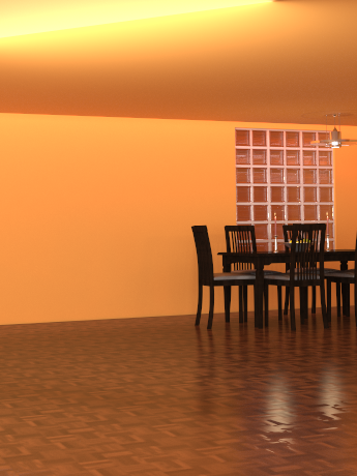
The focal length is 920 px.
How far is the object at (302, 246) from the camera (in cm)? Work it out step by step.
Endpoints: (284, 246), (321, 245)
Physical size ≈ 30.4 cm
Size in pixels = sqrt((321 - 284)^2 + (246 - 245)^2) = 37 px
Distance = focal length * physical size / size in pixels = 920 * 30.4 / 37 = 755.9 cm
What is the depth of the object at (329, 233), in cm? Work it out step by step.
Endpoints: (329, 212), (329, 250)
Physical size ≈ 31.5 cm
Size in pixels = 250 - 212 = 38 px
Distance = focal length * physical size / size in pixels = 920 * 31.5 / 38 = 762.6 cm
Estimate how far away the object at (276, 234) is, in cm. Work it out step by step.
Endpoints: (275, 220), (276, 252)
Physical size ≈ 25.6 cm
Size in pixels = sqrt((276 - 275)^2 + (252 - 220)^2) = 32 px
Distance = focal length * physical size / size in pixels = 920 * 25.6 / 32 = 736.0 cm
